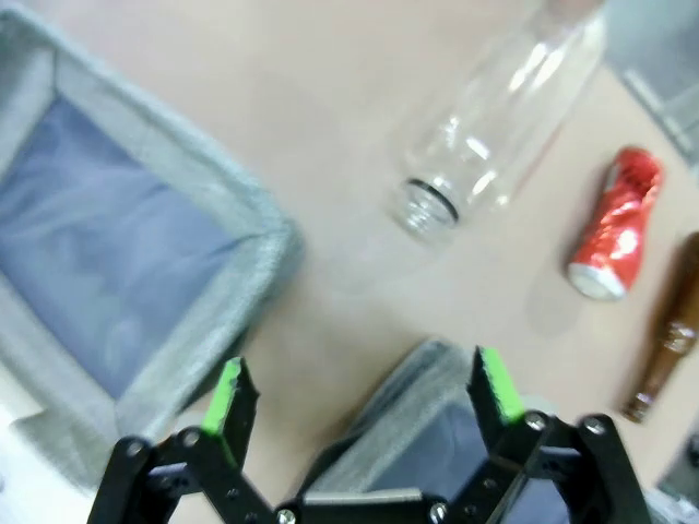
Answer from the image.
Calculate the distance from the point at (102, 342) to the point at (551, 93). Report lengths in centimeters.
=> Around 41.7 centimetres, point to point.
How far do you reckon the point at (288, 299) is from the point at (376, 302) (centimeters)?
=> I get 6.0 centimetres.
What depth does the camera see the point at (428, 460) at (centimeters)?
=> Its depth is about 23.8 centimetres.
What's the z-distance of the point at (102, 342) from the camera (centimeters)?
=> Roughly 28.0 centimetres from the viewpoint.
